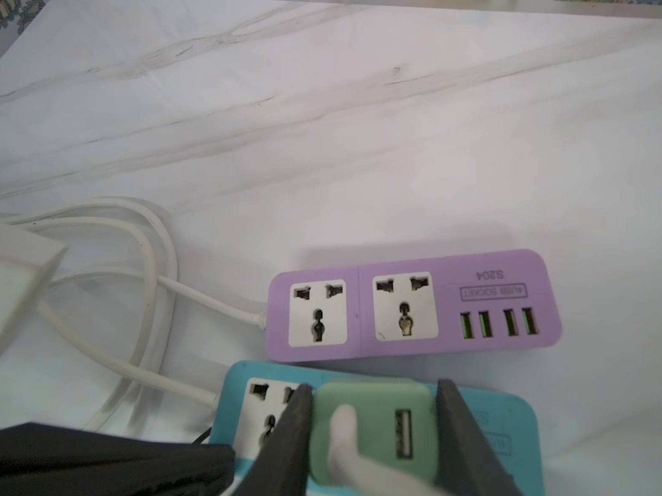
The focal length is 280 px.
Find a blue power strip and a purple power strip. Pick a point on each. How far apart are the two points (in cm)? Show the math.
Blue power strip: at (503, 413), depth ≈ 13.1 cm
Purple power strip: at (474, 302), depth ≈ 15.0 cm
Difference in the image plane ≈ 4.5 cm
Depth difference = 15.0 - 13.1 = 1.9 cm
Total distance = √(difference in the image plane² + depth difference²) = √(4.5² + 1.9²) = 4.9 cm
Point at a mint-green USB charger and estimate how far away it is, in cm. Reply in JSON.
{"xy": [381, 399], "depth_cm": 8.9}
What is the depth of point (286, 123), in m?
0.25
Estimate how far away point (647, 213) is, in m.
0.18
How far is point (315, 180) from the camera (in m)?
0.23
